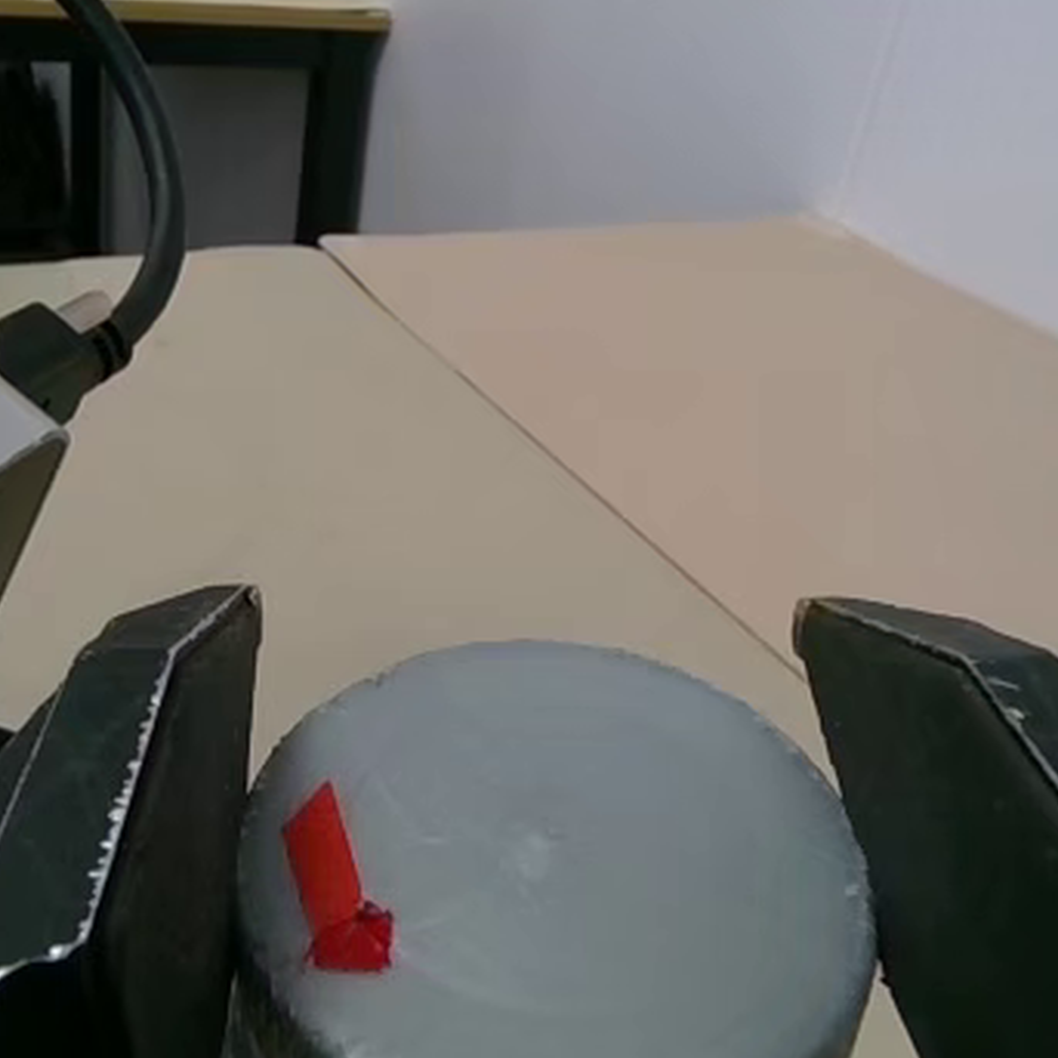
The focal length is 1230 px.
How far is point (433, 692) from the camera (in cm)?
9.5
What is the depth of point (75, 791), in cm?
6.7
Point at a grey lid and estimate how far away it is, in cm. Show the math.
Location: (612, 865)
Opposite edges: (240, 856), (872, 931)
Apparent size = √((872 - 240)² + (931 - 856)²) = 636 px
Actual size ≈ 4.3 cm
Distance from the camera = focal length · actual size / apparent size = 1230 · 4.3 / 636 = 8.3 cm
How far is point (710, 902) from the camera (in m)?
0.081
